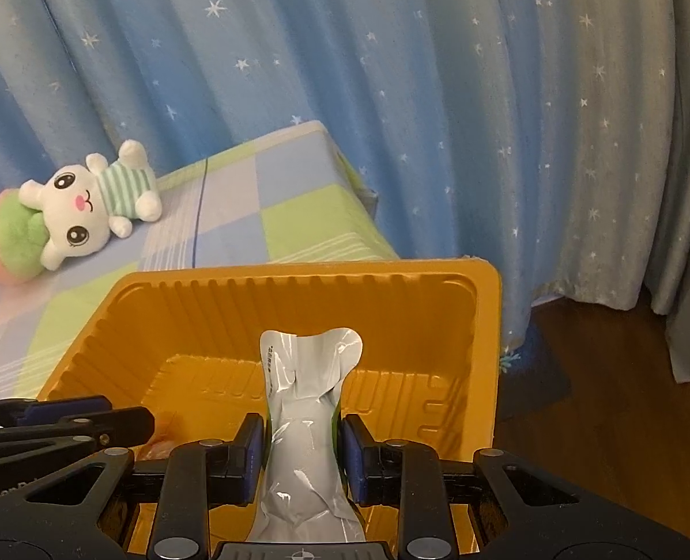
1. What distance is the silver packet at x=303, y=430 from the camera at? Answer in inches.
4.9 in
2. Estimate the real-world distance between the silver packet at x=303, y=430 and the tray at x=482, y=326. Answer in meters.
0.102 m
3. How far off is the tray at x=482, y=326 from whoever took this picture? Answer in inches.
7.4 in
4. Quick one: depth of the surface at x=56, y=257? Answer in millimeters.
480 mm
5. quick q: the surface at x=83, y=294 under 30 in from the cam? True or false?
True
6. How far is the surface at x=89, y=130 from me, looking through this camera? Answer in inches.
23.2 in
